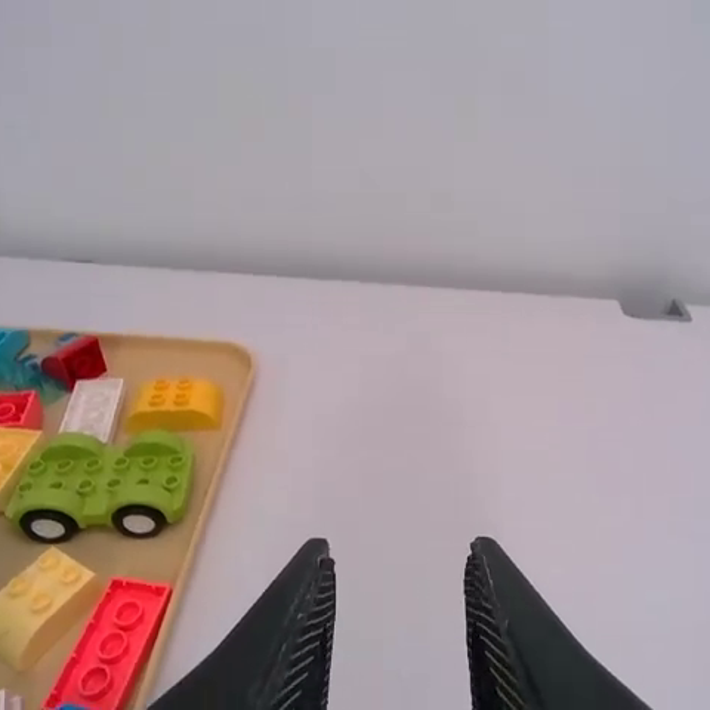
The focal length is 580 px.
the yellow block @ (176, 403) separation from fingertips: 33.1 cm
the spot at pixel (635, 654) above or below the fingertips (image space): below
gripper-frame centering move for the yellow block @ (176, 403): 14.9 cm to the left and 12.5 cm down
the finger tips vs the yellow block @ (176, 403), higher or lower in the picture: lower
